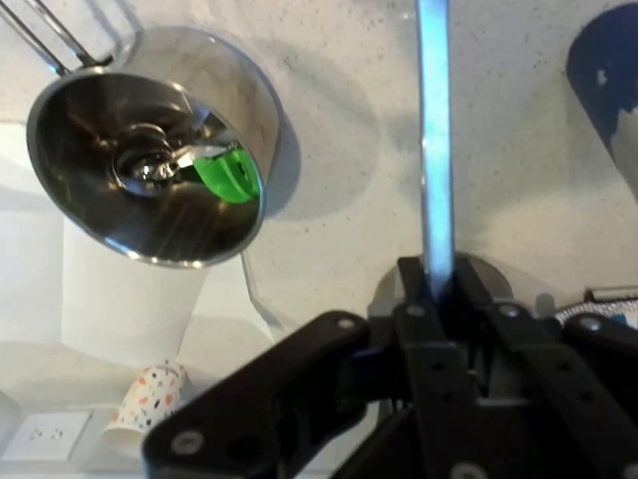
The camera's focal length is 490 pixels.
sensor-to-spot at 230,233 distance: 413 mm.
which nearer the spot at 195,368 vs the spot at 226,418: The spot at 226,418.
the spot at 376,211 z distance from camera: 490 mm.
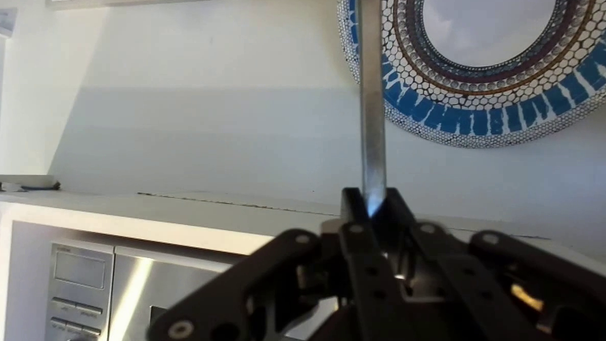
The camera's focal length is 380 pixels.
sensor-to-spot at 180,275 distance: 349 mm.
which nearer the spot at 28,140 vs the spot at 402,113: The spot at 402,113.
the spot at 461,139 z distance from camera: 609 mm.
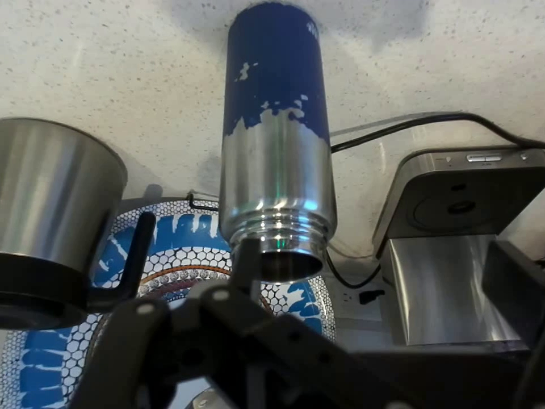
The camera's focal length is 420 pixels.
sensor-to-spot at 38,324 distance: 412 mm.
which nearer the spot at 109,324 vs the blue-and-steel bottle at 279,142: The spot at 109,324.
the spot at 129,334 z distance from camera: 97 mm.
